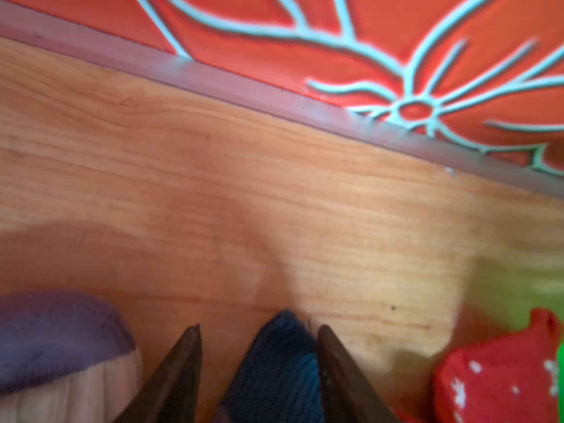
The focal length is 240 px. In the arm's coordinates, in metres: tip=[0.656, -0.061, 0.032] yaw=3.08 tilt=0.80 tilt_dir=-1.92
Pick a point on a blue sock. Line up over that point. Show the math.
Blue sock: pixel (278, 366)
Going straight down, the gripper lands at: (249, 335)
Error right in the picture ≈ 0.011 m
Error up in the picture ≈ -0.010 m
Picture right, in the arm's axes = (cos(yaw), sin(yaw)) = (cos(3.08), sin(3.08)) = (-0.998, 0.062)
Picture up, in the arm's axes = (-sin(yaw), cos(yaw)) = (-0.062, -0.998)
Move = error right × picture right + error up × picture up = 0.011 × (-0.998, 0.062) + (-0.010) × (-0.062, -0.998) = (-0.010, 0.011) m
New position = tip + move = (0.656, -0.061) + (-0.010, 0.011) = (0.646, -0.050) m
Length of the move = √((-0.010)² + 0.011²) = 0.015 m
Already lined up (within 0.02 m)? 0.015 < 0.02, so yes
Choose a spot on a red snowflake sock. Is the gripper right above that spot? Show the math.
Red snowflake sock: pixel (498, 373)
Going straight down, the gripper lands at: (249, 335)
Error right in the picture ≈ 0.121 m
Error up in the picture ≈ -0.020 m
Picture right, in the arm's axes = (cos(yaw), sin(yaw)) = (cos(3.08), sin(3.08)) = (-0.998, 0.062)
Picture up, in the arm's axes = (-sin(yaw), cos(yaw)) = (-0.062, -0.998)
Move = error right × picture right + error up × picture up = 0.121 × (-0.998, 0.062) + (-0.020) × (-0.062, -0.998) = (-0.120, 0.027) m
New position = tip + move = (0.656, -0.061) + (-0.120, 0.027) = (0.536, -0.034) m
Length of the move = √((-0.120)² + 0.027²) = 0.123 m
Lined up (within 0.02 m)? 0.123 ≥ 0.02, so no
